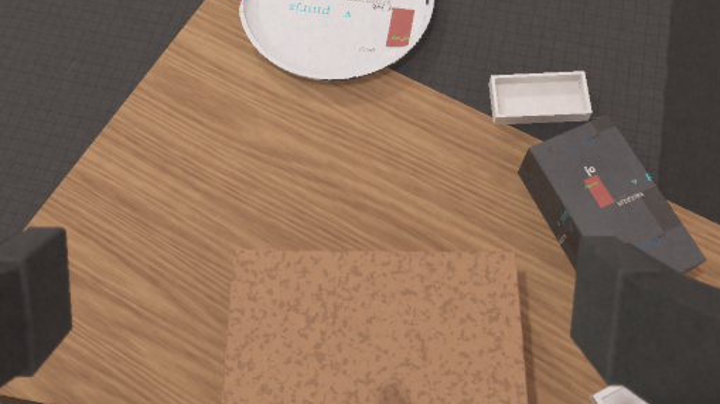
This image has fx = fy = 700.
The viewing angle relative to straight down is 21 degrees.
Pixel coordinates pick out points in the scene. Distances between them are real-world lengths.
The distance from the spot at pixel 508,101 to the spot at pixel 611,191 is 5 inches.
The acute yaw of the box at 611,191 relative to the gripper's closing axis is 66 degrees.
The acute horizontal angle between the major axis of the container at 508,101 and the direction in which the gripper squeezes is 2 degrees.
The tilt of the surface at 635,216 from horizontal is 0 degrees.
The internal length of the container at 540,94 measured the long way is 3 inches.
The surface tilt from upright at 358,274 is 90 degrees.
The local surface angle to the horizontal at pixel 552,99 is 0 degrees.
